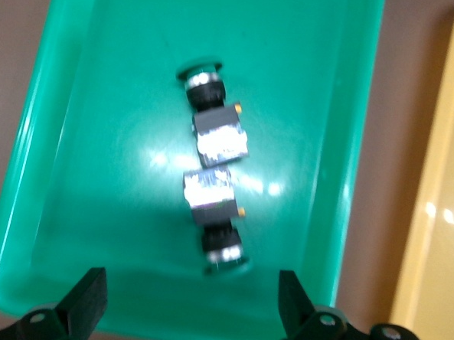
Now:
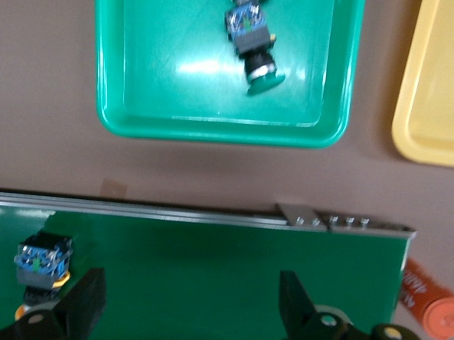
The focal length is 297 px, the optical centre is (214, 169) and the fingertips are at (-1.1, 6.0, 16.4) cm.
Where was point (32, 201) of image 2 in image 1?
out of view
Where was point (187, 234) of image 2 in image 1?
out of view
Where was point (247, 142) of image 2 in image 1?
out of view
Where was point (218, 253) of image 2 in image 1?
out of view
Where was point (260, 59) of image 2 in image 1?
[222, 238]
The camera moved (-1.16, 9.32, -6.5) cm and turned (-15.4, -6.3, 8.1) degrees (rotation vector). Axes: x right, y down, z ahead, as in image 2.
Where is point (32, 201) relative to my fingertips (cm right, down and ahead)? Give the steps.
Same point in image 1: out of view, so can't triangulate
Estimated depth: about 27.8 cm
Right of the camera: about -17.2 cm
Down from the camera: about 3.0 cm
Offset = (right, down, depth) - fingertips = (-17.2, 3.0, 27.8) - (-1.1, 6.0, 16.4) = (-16.1, -3.0, 11.4) cm
Between the fingers? no
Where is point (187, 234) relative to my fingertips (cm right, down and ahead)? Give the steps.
Same point in image 1: out of view, so can't triangulate
Estimated depth: about 26.9 cm
Right of the camera = (x - centre x) * depth / focal length = (187 - 214) * 26.9 / 297 = -2.4 cm
Down from the camera = (y - centre y) * depth / focal length = (234 - 169) * 26.9 / 297 = 5.9 cm
Offset = (right, down, depth) - fingertips = (-2.4, 5.9, 26.9) - (-1.1, 6.0, 16.4) = (-1.3, -0.1, 10.5) cm
Between the fingers? no
